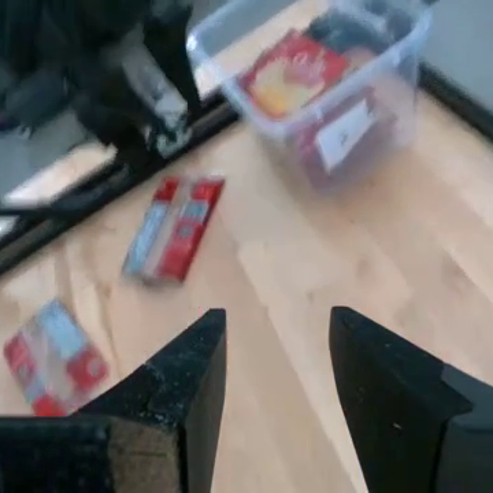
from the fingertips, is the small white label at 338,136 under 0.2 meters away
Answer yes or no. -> No
